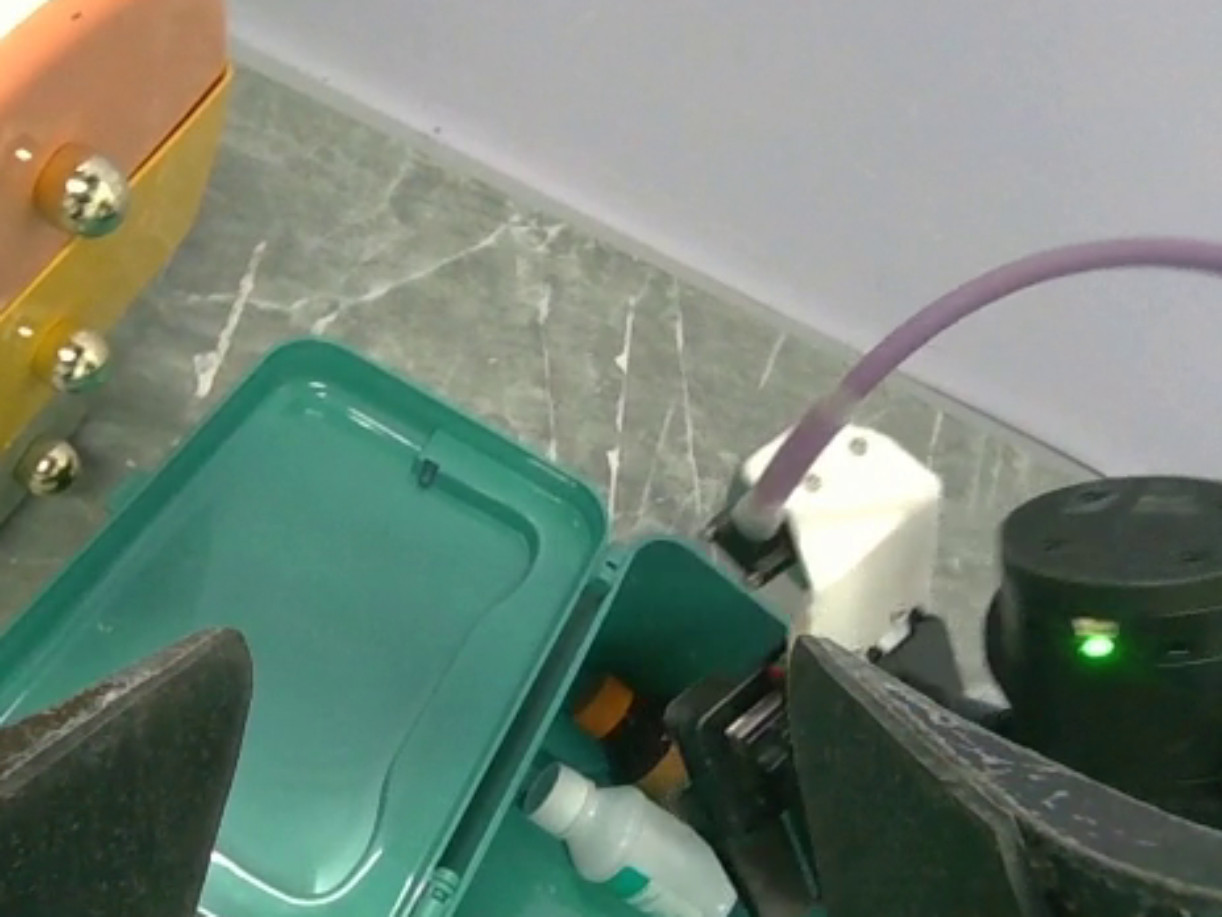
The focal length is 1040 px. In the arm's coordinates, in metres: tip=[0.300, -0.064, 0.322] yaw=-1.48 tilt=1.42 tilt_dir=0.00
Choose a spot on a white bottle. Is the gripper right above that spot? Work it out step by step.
White bottle: pixel (630, 847)
Where the gripper would land: (225, 899)
Gap right in the picture ~ 0.179 m
Gap up in the picture ~ 0.049 m
Picture right, in the arm's axes = (cos(yaw), sin(yaw)) = (cos(-1.48), sin(-1.48)) = (0.091, -0.996)
Picture up, in the arm's axes = (-sin(yaw), cos(yaw)) = (0.996, 0.091)
Move = gap right * picture right + gap up * picture up = 0.179 * (0.091, -0.996) + 0.049 * (0.996, 0.091) = (0.065, -0.174) m
New position = tip + move = (0.300, -0.064) + (0.065, -0.174) = (0.365, -0.238) m
Distance to move = sqrt(0.065**2 + (-0.174)**2) = 0.186 m
Lined up (within 0.02 m)? 0.186 >= 0.02, so no
